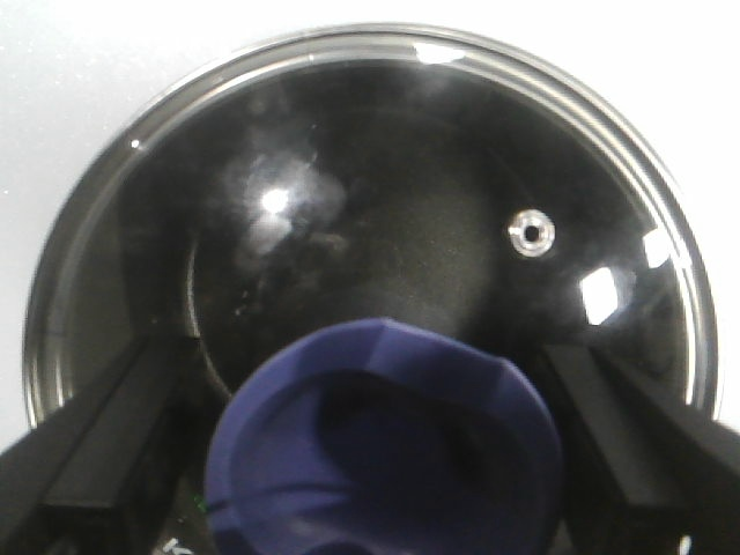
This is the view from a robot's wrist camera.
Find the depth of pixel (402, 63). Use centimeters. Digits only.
13.7
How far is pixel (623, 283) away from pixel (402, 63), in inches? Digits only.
3.6
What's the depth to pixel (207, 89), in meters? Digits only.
0.135
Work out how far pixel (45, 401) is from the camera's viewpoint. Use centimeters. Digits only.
14.1
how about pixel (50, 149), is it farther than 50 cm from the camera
No
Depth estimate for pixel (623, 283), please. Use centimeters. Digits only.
16.8
